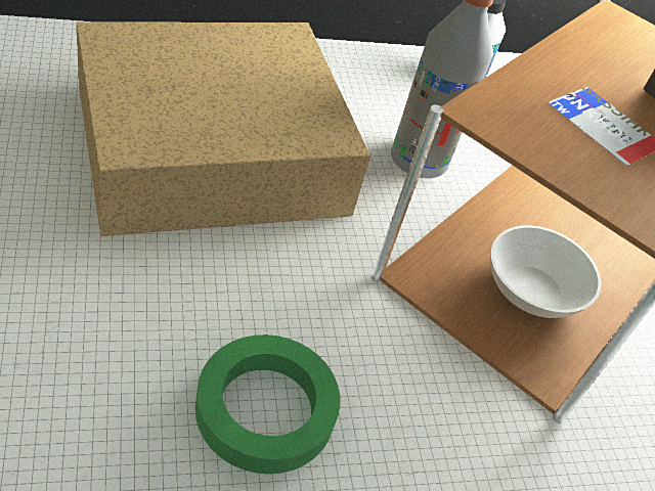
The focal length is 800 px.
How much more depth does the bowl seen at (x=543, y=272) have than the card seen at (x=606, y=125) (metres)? 0.157 m
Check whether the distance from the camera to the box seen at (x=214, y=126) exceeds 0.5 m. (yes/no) yes
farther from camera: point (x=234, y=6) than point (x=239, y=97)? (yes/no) yes
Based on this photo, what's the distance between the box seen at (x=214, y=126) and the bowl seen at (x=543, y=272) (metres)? 0.361 m
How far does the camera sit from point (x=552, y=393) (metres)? 0.720 m
